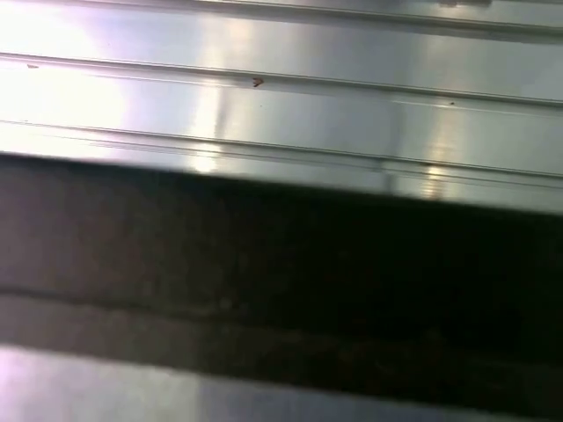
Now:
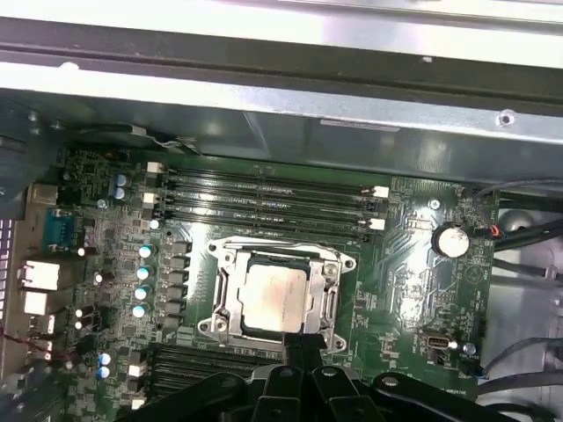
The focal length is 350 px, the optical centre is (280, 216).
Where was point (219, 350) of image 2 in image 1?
out of view
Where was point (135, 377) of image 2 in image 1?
out of view
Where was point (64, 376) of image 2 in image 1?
out of view
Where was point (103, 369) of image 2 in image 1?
out of view
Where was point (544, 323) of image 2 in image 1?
out of view
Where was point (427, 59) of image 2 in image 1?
moved
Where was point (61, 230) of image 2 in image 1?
out of view
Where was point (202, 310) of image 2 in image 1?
out of view
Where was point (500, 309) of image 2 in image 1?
out of view
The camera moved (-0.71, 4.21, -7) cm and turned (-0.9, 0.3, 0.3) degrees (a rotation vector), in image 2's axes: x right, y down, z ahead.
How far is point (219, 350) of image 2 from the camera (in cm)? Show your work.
Match in image 1: out of view, so can't triangulate
Depth by eye ≈ 24.5 cm
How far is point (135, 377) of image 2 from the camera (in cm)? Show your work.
Match in image 1: out of view, so can't triangulate
Depth by eye ≈ 23.3 cm
